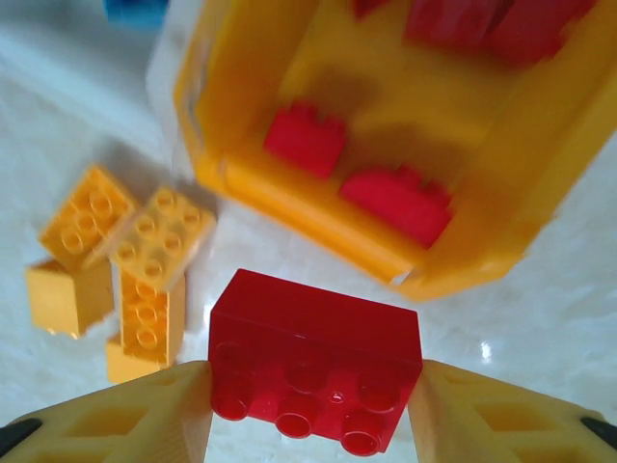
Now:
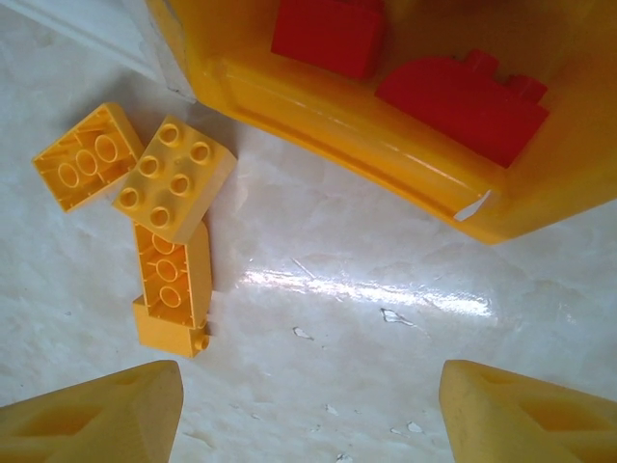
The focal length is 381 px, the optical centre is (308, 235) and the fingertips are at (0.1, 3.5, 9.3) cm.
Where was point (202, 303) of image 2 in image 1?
[175, 343]
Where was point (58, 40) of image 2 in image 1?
[62, 109]
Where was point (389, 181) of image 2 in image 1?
[342, 251]
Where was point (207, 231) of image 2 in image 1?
[185, 280]
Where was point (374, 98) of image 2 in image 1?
[337, 192]
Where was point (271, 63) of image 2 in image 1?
[261, 163]
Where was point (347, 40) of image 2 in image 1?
[319, 151]
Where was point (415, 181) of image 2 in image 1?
[363, 254]
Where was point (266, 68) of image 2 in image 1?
[258, 167]
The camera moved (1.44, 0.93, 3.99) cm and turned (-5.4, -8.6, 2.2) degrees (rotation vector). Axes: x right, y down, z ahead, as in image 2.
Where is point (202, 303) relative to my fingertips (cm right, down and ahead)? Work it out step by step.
Match in image 1: (175, 343)
Lens distortion: small
Corrected for the turn = (175, 343) rotated by (5.4, 8.6, -2.2) degrees = (242, 305)
Disparity in x = 242 − 202 = 40 px
Pixels from centre = 242 − 308 = -66 px
Depth = (focal length × move right − pixels from centre × move ahead) / disparity = (381 × 1.44 − (-66) × 3.99) / 40 = (548.64 − (-263.34)) / 40 = 811.98 / 40 = 20.3 cm
Right of the camera = (x − centre x) × depth / focal length = (202 − 308) × 20.3 / 381 = -5.6 cm
Down from the camera = (y − centre y) × depth / focal length = (303 − 235) × 20.3 / 381 = 3.6 cm
Offset = (right, down, depth) − fingertips = (-5.6, 3.6, 20.3) − (0.1, 3.5, 9.3) = (-5.7, 0.1, 11.0) cm
Between the fingers? no
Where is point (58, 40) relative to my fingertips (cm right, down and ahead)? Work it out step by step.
Match in image 1: (62, 109)
Lens distortion: small
Corrected for the turn = (62, 109) rotated by (5.4, 8.6, -2.2) degrees = (125, 88)
Disparity in x = 125 − 58 = 67 px
Pixels from centre = 125 − 308 = -183 px
Depth = (focal length × move right − pixels from centre × move ahead) / disparity = (381 × 1.44 − (-183) × 3.99) / 67 = (548.64 − (-730.17)) / 67 = 1278.81 / 67 = 19.1 cm
Right of the camera ≈ -12.7 cm
Down from the camera ≈ -10.0 cm
Offset = (right, down, depth) − fingertips = (-12.7, -10.0, 19.1) − (0.1, 3.5, 9.3) = (-12.8, -13.5, 9.8) cm
Between the fingers? no
